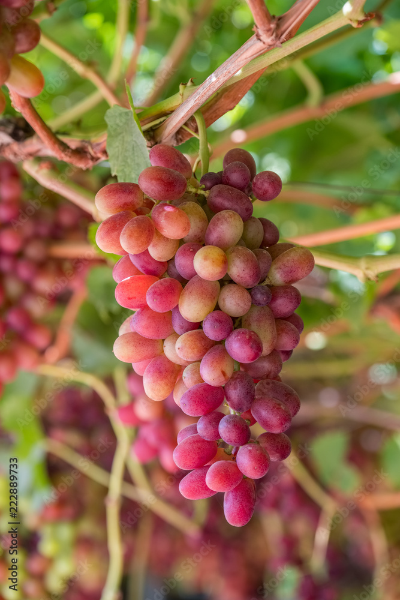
Depth of the green leaf at pixel (125, 144) from the viewer? Round it. Answer in a sentence.
=> The depth is 0.37 metres.
What's the as-the-crow-flies distance from the green leaf at pixel (125, 144) to the grape cluster at pixel (209, 312)? Round it. Tell me briefly.
=> roughly 0.11 metres
Distance of the pink grape at pixel (240, 503) relative to the green-tinged grape at pixel (261, 326)? Round it. Tell me briefly.
=> Somewhere around 0.08 metres.
How far is it from pixel (267, 183) over to pixel (208, 281)? Round it. Tell me briefly.
=> Close to 0.06 metres.
Estimate how far from the lens the grape cluster at pixel (209, 312) is. Round it. Answer in a sentence.
=> It's about 0.33 metres away.
